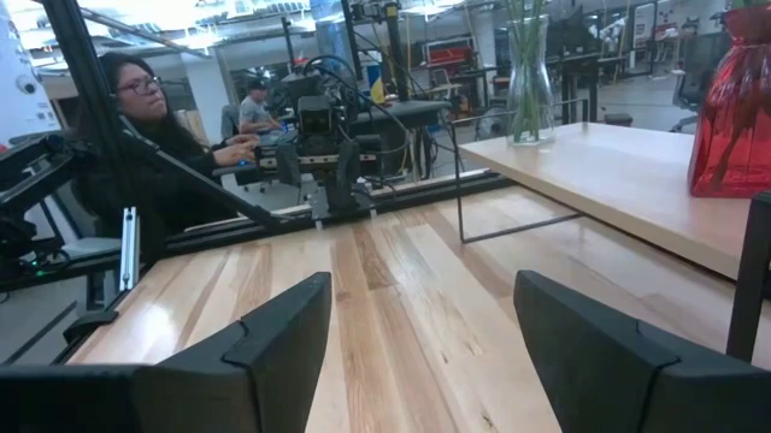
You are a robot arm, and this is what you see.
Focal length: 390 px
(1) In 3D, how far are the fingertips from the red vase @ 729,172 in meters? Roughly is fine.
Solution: The fingertips are 0.25m from the red vase @ 729,172.
